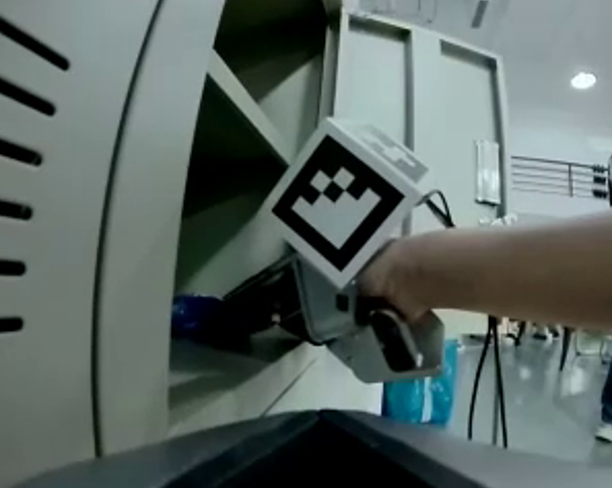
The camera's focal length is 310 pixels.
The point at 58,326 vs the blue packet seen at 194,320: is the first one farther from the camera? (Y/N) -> N
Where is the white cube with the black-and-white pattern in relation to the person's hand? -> The patterned cube is next to the person's hand, mounted on the device they are holding.
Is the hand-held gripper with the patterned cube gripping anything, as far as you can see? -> Its jaws reach toward a shiny dark blue item inside the cabinet, but it isn't clear whether they are gripping it.
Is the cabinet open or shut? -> Open
